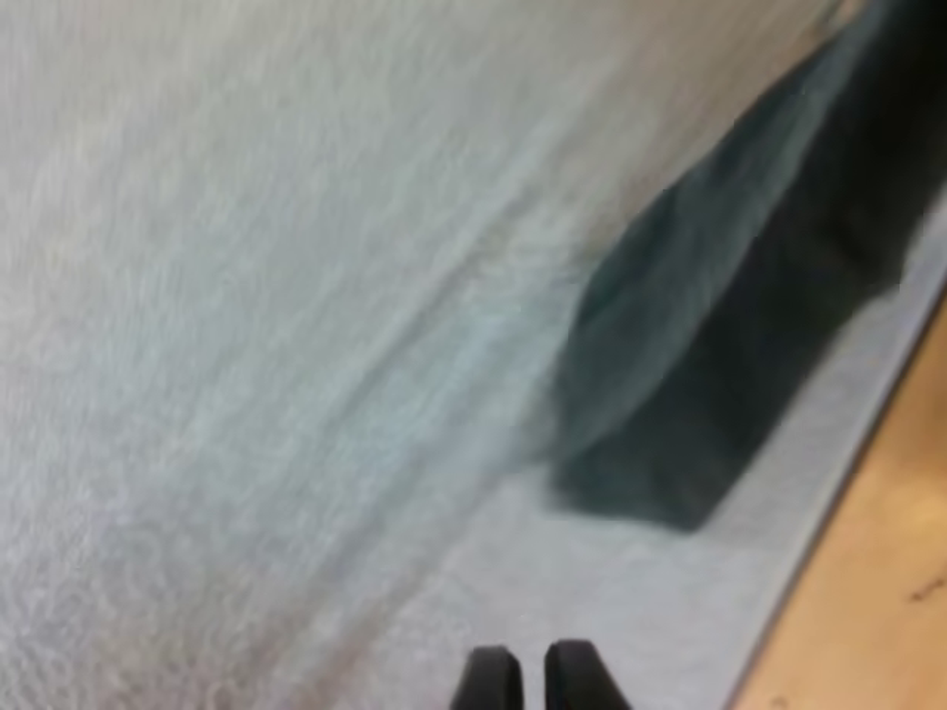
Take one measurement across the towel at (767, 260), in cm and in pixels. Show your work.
True span ≈ 10.6 cm
Opposite edges: (673, 184), (845, 323)
Apparent span = √((845 - 673)² + (323 - 184)²) = 221 px
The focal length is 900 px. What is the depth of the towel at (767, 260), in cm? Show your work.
Distance = focal length × true span / apparent span = 900 × 10.6 / 221 = 43.2 cm
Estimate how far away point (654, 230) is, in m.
0.433
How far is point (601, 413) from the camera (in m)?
0.406
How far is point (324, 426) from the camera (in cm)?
38.2
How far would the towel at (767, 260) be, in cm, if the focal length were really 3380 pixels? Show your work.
Distance = focal length × true span / apparent span = 3380 × 10.6 / 221 = 162.1 cm
